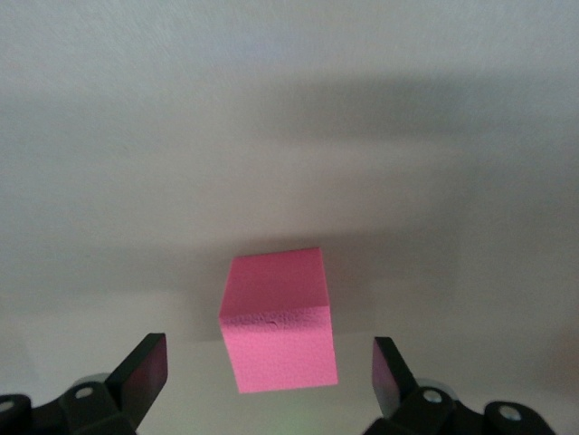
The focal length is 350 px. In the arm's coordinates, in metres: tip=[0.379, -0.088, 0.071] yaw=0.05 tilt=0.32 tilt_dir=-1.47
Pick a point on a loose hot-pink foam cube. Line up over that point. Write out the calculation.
Loose hot-pink foam cube: at (278, 318)
Spot straight below the gripper: (271, 324)
Offset right in the image ≈ 0.003 m
Offset up in the image ≈ 0.004 m
Image right, in the arm's axes = (cos(yaw), sin(yaw)) = (cos(0.05), sin(0.05)) = (0.999, 0.050)
Image up, in the arm's axes = (-sin(yaw), cos(yaw)) = (-0.050, 0.999)
Move = offset right * image right + offset up * image up = 0.003 * (0.999, 0.050) + 0.004 * (-0.050, 0.999) = (0.003, 0.004) m
New position = tip + move = (0.379, -0.088) + (0.003, 0.004) = (0.382, -0.084) m
Length of the move = sqrt(0.003^2 + 0.004^2) = 0.005 m
Lined up to begin with (within 0.02 m)? 0.005 < 0.02, so yes
